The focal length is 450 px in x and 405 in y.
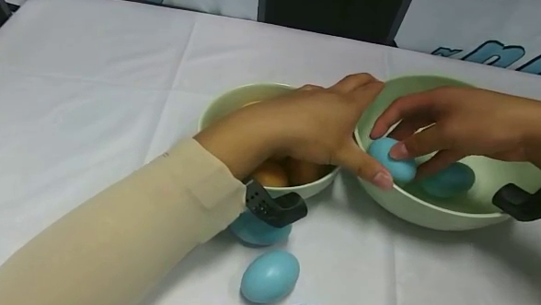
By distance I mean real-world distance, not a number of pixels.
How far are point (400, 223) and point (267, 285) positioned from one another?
0.167 m

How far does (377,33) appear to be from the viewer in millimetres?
650

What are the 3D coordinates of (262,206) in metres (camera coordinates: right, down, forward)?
(-0.006, 0.049, 0.366)

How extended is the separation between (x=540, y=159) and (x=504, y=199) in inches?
2.13

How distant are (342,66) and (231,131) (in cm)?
33.3

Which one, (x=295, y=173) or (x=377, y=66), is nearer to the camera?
(x=295, y=173)

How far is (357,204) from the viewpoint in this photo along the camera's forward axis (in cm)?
48.2

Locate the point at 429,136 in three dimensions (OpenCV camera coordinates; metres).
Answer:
(0.143, -0.016, 0.405)

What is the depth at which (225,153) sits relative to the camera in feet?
1.125

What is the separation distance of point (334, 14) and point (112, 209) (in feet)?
1.469

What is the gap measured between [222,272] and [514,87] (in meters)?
0.532

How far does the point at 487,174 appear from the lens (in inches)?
19.79

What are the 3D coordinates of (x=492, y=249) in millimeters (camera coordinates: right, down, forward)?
(231, 112, 464)

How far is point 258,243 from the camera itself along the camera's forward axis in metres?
0.426

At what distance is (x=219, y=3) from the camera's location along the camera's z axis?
656 mm

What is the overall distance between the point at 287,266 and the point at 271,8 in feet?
1.384

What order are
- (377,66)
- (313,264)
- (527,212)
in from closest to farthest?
(527,212), (313,264), (377,66)

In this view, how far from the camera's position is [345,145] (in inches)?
15.89

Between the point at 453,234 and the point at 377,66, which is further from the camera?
the point at 377,66

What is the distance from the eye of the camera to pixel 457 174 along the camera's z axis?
0.464 meters

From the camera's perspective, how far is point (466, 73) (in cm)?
65.1

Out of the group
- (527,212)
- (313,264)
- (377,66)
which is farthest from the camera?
(377,66)
